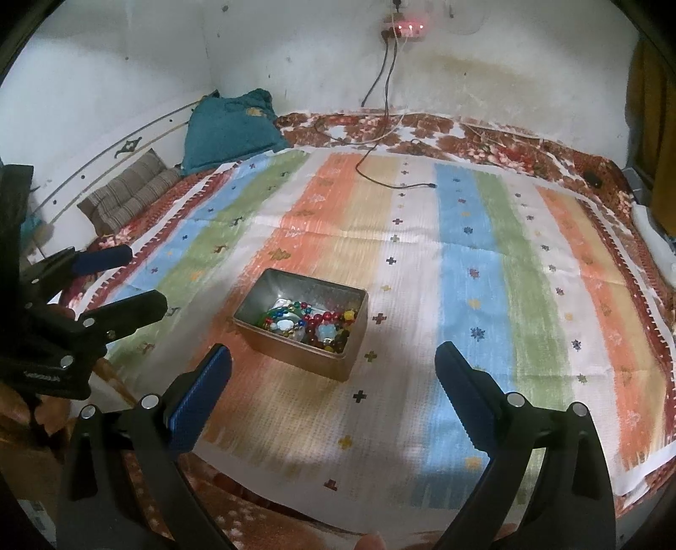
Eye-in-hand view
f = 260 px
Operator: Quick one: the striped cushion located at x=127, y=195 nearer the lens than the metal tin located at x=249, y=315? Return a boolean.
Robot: False
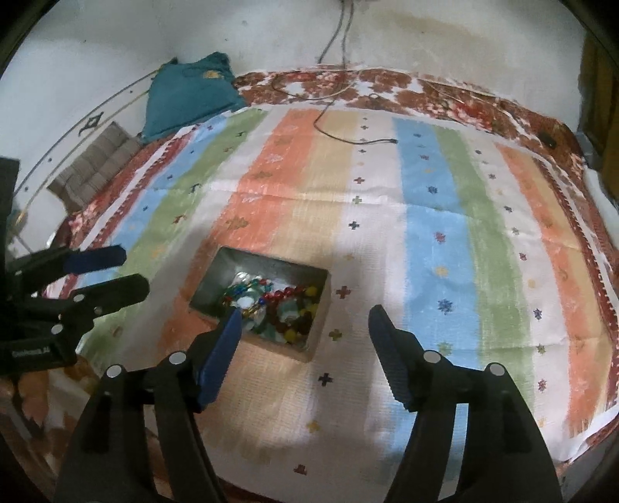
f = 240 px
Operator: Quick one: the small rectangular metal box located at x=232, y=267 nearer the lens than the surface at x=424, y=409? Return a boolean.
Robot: False
